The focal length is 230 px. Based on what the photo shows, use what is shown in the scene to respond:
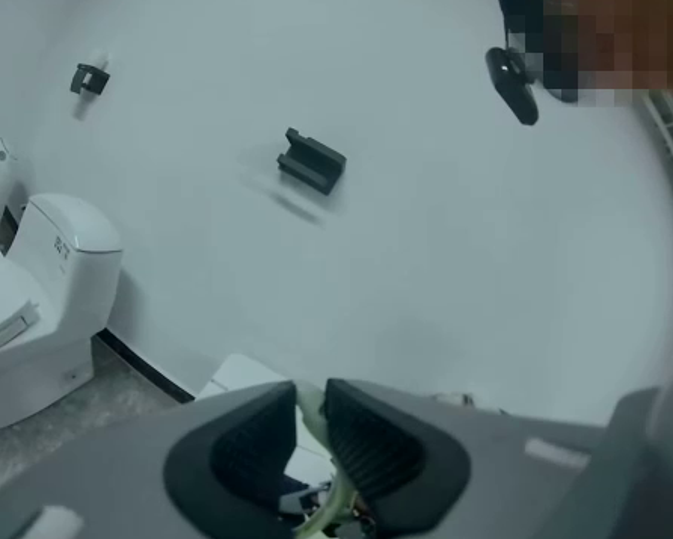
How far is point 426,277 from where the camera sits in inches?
26.59

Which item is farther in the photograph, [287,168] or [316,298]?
[316,298]

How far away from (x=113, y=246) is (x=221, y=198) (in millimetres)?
356

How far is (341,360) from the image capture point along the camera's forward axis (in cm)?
72.0

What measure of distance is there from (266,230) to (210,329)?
0.407 metres

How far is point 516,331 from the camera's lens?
2.316 feet

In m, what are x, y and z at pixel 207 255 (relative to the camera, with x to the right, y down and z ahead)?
(-0.415, -0.045, 0.663)

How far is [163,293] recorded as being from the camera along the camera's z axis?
2.244 feet

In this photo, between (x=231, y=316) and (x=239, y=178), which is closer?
(x=239, y=178)

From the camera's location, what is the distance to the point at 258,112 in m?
0.590

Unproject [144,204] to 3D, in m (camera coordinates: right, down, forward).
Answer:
(-0.681, -0.238, 0.629)

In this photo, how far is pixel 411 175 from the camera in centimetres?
62.6

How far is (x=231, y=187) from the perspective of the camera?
629 mm

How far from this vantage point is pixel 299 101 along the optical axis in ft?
1.927

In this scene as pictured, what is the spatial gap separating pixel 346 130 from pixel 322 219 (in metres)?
0.273

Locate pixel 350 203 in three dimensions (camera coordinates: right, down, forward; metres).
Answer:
(0.043, -0.191, 0.641)

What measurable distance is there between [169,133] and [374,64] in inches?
28.14

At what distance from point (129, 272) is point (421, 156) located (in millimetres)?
1107

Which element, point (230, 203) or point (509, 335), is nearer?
point (230, 203)

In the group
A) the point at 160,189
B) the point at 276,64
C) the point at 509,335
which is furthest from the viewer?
the point at 509,335

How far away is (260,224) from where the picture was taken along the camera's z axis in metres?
0.649

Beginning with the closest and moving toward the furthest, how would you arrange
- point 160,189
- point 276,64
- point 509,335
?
point 276,64, point 160,189, point 509,335

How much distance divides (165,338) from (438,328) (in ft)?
3.248
